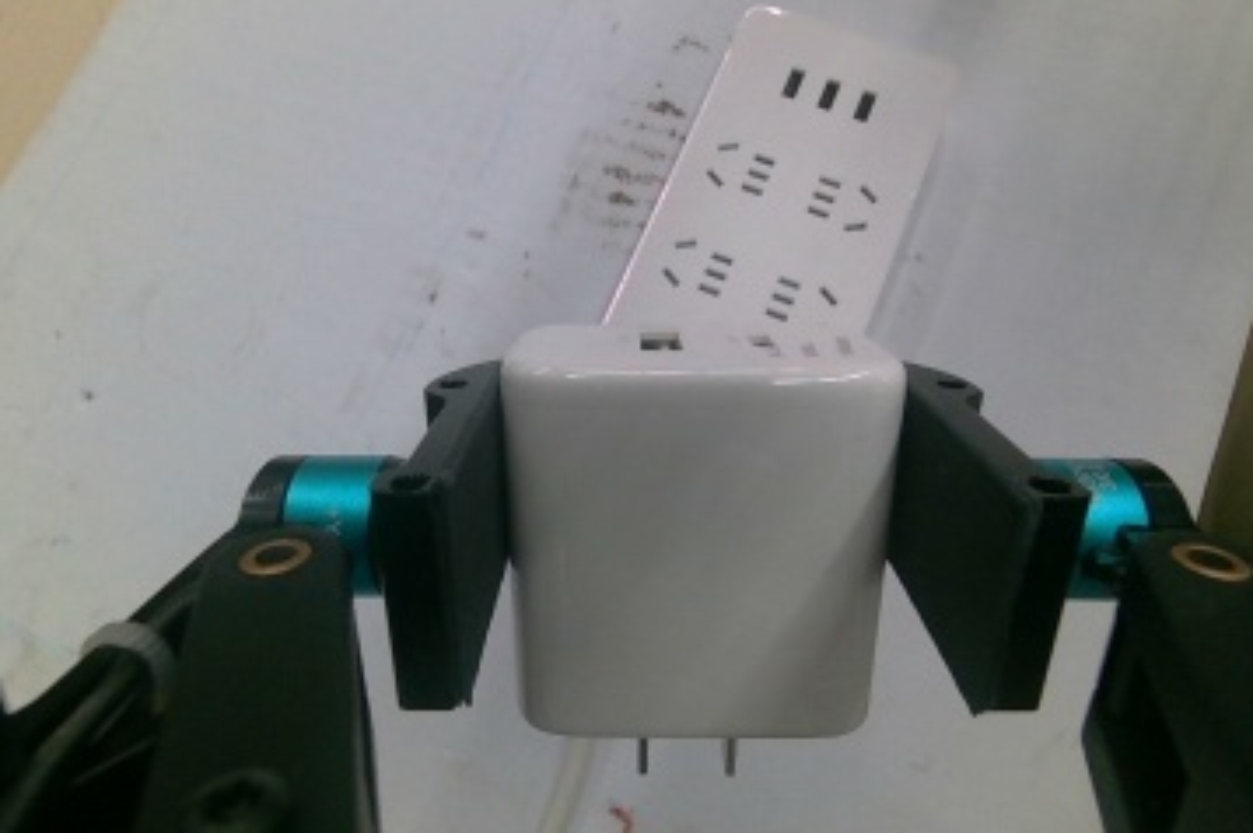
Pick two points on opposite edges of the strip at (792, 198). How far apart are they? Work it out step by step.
True span: about 8.8 cm
Edges: (680, 155), (899, 239)
Apparent span = sqrt((899 - 680)^2 + (239 - 155)^2) = 235 px
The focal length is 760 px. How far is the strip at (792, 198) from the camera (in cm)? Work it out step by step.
Distance from the camera = focal length * true span / apparent span = 760 * 8.8 / 235 = 28.5 cm
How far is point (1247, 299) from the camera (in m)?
0.29
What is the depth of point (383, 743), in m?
0.26
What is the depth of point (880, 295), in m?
0.30
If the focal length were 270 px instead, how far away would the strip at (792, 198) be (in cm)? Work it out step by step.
Distance from the camera = focal length * true span / apparent span = 270 * 8.8 / 235 = 10.1 cm
